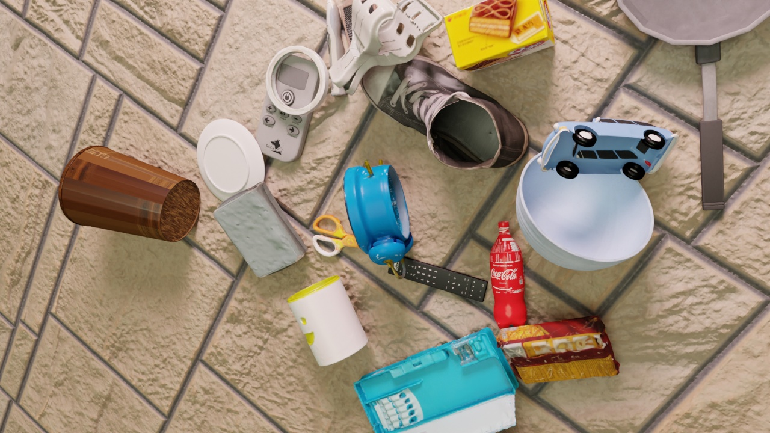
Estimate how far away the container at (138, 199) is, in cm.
87.0
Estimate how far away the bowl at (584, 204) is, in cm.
62.8
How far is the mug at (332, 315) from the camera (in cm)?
79.7
